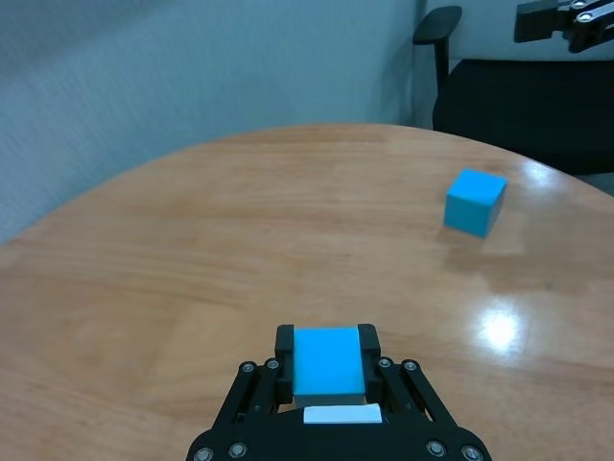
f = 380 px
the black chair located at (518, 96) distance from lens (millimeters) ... 940
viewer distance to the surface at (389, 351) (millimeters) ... 215
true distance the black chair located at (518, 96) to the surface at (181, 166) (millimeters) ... 907
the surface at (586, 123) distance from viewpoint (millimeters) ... 821
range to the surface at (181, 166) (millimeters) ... 398
